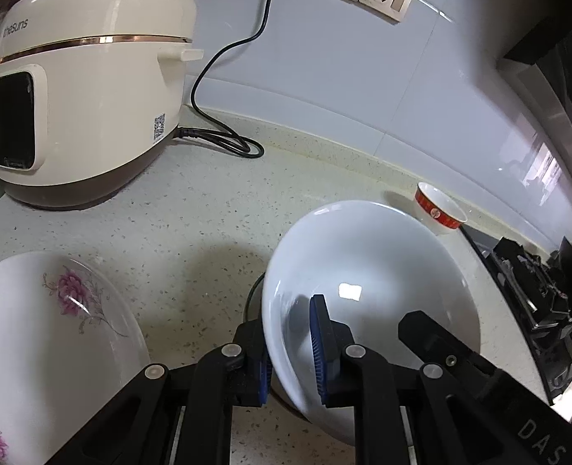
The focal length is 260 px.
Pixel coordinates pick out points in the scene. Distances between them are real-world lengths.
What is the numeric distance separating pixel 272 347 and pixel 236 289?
12.0cm

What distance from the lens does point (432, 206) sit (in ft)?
1.06

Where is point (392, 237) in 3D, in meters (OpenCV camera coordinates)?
(0.055, 0.002, 0.124)

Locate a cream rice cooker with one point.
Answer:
(86, 87)

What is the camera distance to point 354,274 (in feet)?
0.42

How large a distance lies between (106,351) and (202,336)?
64 mm

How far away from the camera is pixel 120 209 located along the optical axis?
0.679 ft

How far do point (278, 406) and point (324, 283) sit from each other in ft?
0.27

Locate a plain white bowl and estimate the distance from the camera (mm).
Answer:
[372,264], 129 mm

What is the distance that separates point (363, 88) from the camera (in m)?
0.37

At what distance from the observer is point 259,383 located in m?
0.06

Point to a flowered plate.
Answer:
(49, 342)

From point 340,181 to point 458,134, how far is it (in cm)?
29.9

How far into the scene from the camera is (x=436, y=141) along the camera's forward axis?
429 millimetres

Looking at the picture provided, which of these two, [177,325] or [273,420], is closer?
[273,420]

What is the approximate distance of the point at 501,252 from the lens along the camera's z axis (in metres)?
0.38

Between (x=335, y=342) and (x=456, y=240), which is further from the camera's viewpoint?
(x=456, y=240)

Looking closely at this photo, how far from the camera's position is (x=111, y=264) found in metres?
0.16

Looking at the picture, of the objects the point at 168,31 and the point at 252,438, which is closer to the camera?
the point at 252,438

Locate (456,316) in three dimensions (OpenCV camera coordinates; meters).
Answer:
(0.085, 0.042, 0.101)
